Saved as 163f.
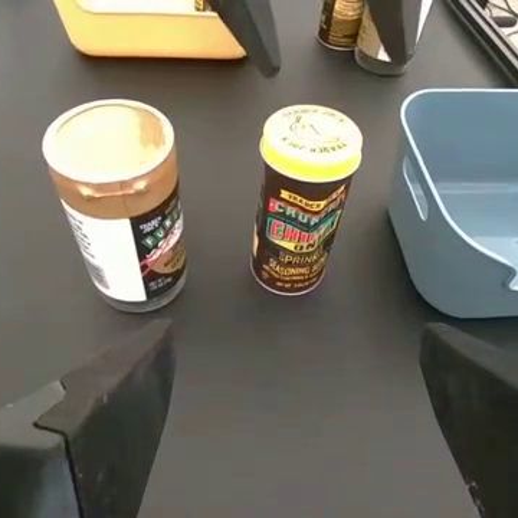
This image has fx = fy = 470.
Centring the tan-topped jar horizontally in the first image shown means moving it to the right.
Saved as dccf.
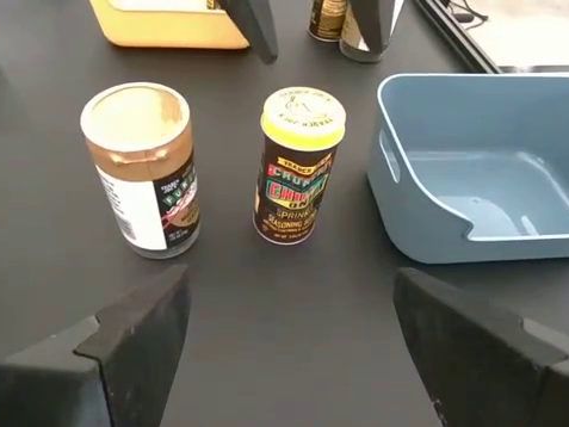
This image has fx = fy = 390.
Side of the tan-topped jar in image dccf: left.
